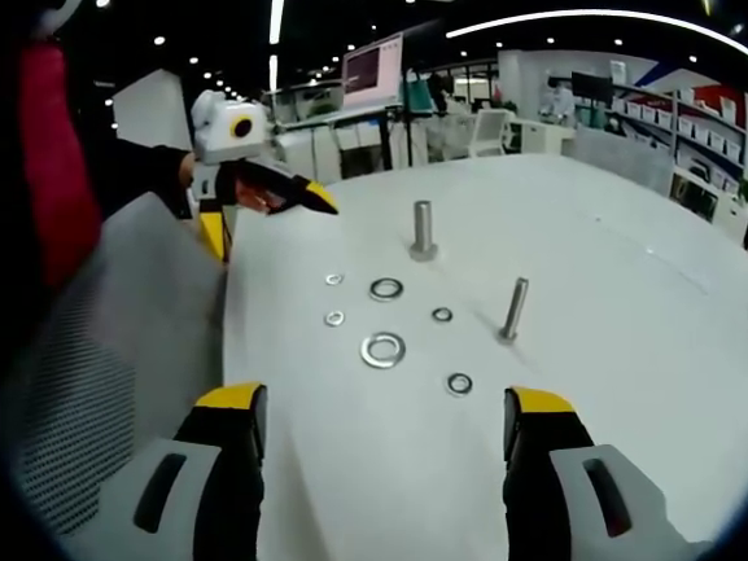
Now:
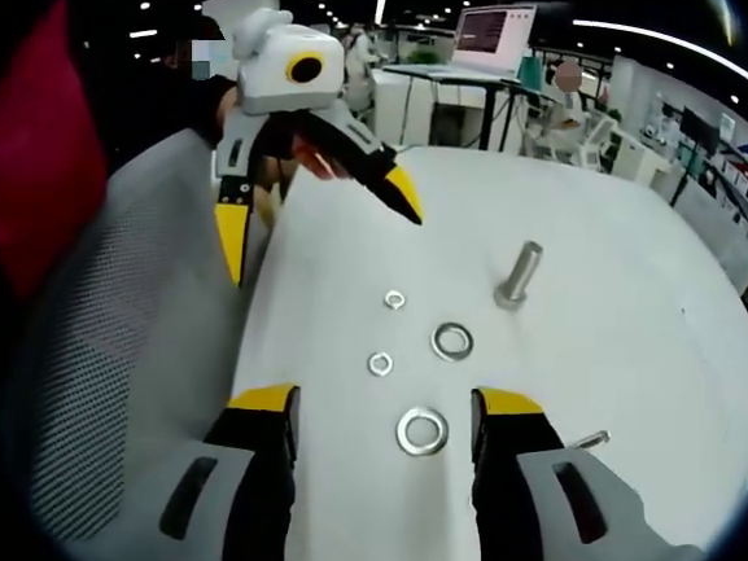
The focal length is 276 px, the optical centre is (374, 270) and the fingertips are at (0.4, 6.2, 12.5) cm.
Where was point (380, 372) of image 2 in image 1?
[336, 323]
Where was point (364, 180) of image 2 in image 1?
[292, 198]
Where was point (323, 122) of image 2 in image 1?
[256, 165]
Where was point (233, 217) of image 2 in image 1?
[214, 221]
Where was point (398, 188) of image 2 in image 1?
[316, 193]
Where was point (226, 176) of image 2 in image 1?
[202, 200]
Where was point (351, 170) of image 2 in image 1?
[281, 194]
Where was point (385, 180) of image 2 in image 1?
[306, 191]
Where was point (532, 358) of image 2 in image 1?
[454, 282]
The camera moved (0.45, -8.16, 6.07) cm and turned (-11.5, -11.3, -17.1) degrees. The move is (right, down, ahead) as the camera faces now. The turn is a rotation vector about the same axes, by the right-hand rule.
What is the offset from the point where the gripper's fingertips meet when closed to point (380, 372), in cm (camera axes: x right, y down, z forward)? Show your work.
Match in image 1: (336, 323)
Lens distortion: small
Corrected for the turn = (336, 323) rotated by (11.5, 11.3, 17.1) degrees = (385, 262)
Shift in y = 262 − 372 = -110 px
Pixels from centre = 262 − 270 = -8 px
Depth = (focal length × move down − pixels from centre × move ahead) / shift = (276 × (-8.16) − (-8) × 6.07) / (-110) = (-2252.16 − (-48.56)) / (-110) = -2203.6 / (-110) = 20.0 cm
Right of the camera ≈ 0.4 cm
Down from the camera ≈ 7.8 cm
From the fingertips = (right, down, depth) − fingertips = (0.4, 7.8, 20.0) − (0.4, 6.2, 12.5) = (0.0, 1.6, 7.5) cm
Between the fingers? no
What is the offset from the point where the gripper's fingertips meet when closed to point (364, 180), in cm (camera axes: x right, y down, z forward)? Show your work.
Match in image 1: (292, 198)
Lens distortion: too large to triangulate
Depth by eye ≈ 20.9 cm
Right of the camera ≈ -0.8 cm
Down from the camera ≈ -7.1 cm
From the fingertips = (right, down, depth) − fingertips = (-0.8, -7.1, 20.9) − (0.4, 6.2, 12.5) = (-1.2, -13.3, 8.4) cm
Between the fingers? no
